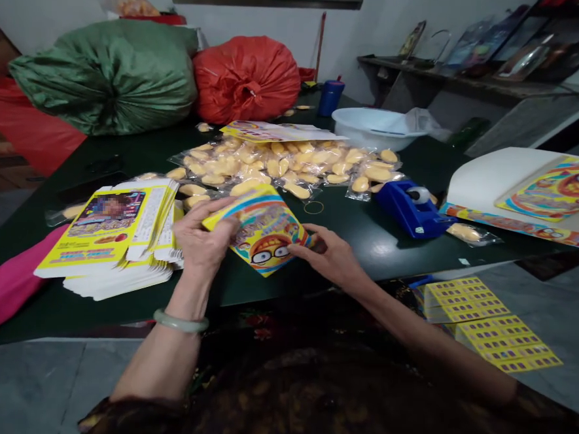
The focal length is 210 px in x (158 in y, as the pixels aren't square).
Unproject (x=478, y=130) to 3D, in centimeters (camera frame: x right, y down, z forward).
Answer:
(149.4, -92.7, 179.1)

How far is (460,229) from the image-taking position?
1.484 ft

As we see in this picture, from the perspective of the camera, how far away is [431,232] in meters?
0.423

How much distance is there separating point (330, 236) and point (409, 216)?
8.34 inches

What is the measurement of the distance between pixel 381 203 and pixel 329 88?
2.297 ft

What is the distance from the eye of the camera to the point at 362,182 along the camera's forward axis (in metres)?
0.537

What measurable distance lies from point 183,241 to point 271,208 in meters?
0.115

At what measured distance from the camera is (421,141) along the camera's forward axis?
111.0cm

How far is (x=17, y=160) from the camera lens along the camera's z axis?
3.906ft

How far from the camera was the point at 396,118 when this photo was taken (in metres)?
0.718

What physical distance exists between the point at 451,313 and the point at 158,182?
3.349 feet

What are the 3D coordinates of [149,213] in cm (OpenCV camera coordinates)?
(-22.3, -0.7, 30.4)

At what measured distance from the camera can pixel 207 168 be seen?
1.544ft

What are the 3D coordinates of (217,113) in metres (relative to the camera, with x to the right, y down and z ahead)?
(-0.245, -0.471, 0.653)

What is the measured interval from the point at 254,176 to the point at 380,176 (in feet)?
0.996

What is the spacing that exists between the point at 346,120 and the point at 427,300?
88.2 cm

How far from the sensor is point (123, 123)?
573mm

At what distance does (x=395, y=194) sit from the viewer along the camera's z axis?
0.455 metres
